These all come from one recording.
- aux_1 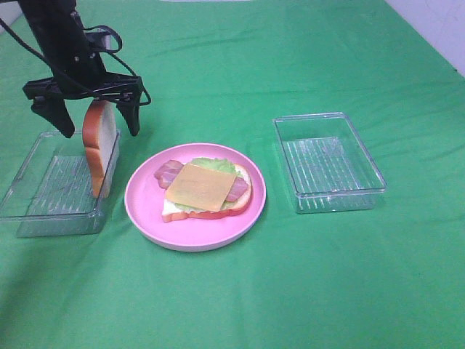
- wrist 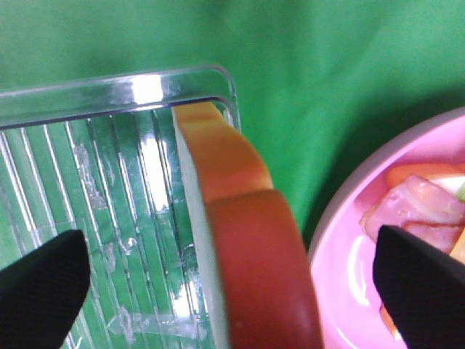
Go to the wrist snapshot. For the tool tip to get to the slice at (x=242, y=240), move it 0.002 m to the right, 0.030 m up and 0.038 m back.
